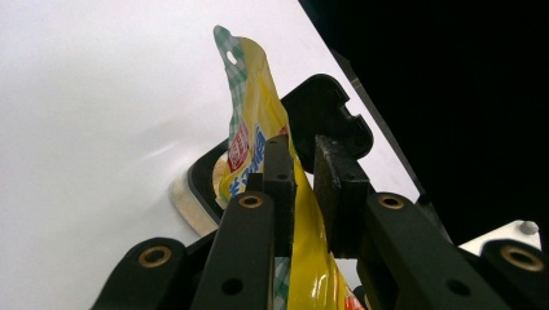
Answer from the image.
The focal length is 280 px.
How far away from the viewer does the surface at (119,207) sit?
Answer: 24.7 centimetres
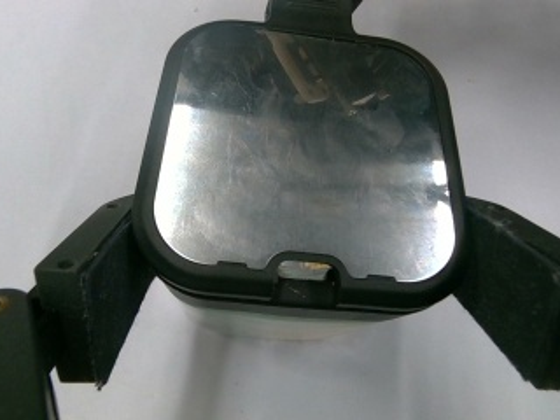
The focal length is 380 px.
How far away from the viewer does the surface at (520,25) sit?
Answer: 24.3 centimetres
